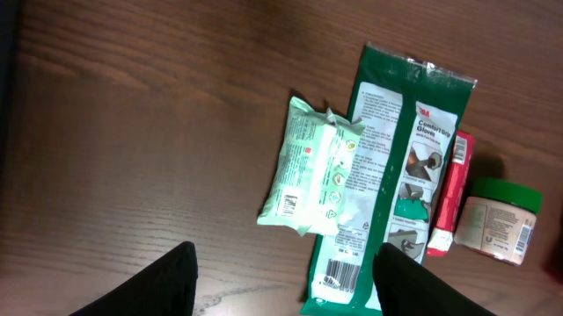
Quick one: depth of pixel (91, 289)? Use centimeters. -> 26.4 centimeters
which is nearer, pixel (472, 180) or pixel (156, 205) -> Pixel (156, 205)
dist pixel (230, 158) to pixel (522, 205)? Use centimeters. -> 31.1 centimeters
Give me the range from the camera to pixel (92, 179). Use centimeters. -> 26.1 centimeters
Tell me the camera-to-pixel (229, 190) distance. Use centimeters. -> 29.1 centimeters
